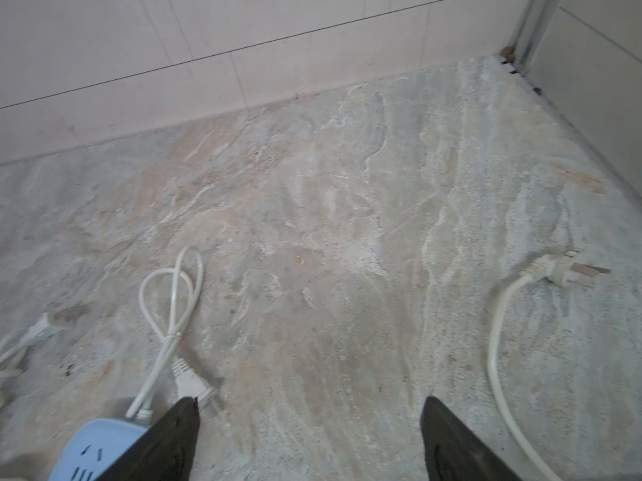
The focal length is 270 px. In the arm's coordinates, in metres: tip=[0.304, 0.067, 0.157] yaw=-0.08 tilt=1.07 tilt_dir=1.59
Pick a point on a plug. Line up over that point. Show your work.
Plug: pixel (192, 385)
Where the gripper would land: (334, 435)
Offset right in the image: about -0.118 m
Offset up in the image: about 0.036 m
Image right, in the arm's axes = (cos(yaw), sin(yaw)) = (cos(-0.08), sin(-0.08)) = (0.997, -0.080)
Image up, in the arm's axes = (-sin(yaw), cos(yaw)) = (0.080, 0.997)
Move = offset right * image right + offset up * image up = -0.118 * (0.997, -0.080) + 0.036 * (0.080, 0.997) = (-0.115, 0.045) m
Goal = tip + move = (0.304, 0.067) + (-0.115, 0.045) = (0.189, 0.112) m
Length of the move = sqrt((-0.115)^2 + 0.045^2) = 0.123 m
Lined up to begin with (within 0.02 m)? 0.123 >= 0.02, so no
